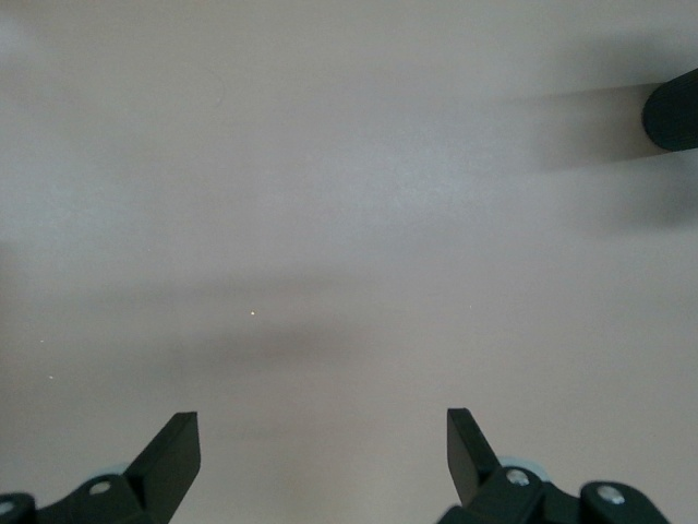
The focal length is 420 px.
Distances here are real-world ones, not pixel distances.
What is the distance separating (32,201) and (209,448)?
17.21 inches

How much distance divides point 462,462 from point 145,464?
9.4cm

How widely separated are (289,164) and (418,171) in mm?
178

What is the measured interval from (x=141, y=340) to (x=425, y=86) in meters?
0.540

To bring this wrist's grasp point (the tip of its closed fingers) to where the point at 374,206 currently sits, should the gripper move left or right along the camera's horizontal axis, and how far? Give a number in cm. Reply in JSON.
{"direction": "right", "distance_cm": 4.3}

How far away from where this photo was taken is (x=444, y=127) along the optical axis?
0.578m

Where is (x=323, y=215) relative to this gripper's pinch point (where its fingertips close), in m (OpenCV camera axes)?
(-0.029, -0.127, 0.428)

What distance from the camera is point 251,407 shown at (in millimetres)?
621

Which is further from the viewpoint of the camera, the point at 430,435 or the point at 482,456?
the point at 430,435

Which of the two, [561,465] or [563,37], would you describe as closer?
[563,37]

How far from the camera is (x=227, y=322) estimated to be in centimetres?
60.8

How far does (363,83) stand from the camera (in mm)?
573

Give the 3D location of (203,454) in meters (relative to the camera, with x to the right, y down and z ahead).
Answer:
(-0.223, 0.286, 0.629)

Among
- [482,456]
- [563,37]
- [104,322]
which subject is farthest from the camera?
[104,322]

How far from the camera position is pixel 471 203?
0.589m

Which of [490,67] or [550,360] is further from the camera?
[550,360]

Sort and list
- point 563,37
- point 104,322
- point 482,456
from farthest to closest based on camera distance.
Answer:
1. point 104,322
2. point 563,37
3. point 482,456

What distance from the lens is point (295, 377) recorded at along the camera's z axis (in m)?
0.616

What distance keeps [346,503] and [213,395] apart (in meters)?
0.260

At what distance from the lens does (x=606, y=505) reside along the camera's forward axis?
9.2 cm

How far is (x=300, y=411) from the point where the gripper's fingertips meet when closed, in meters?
0.488

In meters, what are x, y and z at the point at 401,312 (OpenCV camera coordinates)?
(0.072, 0.070, 0.605)

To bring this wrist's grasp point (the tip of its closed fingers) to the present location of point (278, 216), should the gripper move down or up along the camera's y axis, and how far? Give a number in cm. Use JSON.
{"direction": "up", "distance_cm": 12.6}

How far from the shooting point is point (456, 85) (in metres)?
0.572

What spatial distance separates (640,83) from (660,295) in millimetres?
297

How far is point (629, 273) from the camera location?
0.598 meters

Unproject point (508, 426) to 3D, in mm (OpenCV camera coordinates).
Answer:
(233, 241, 622)
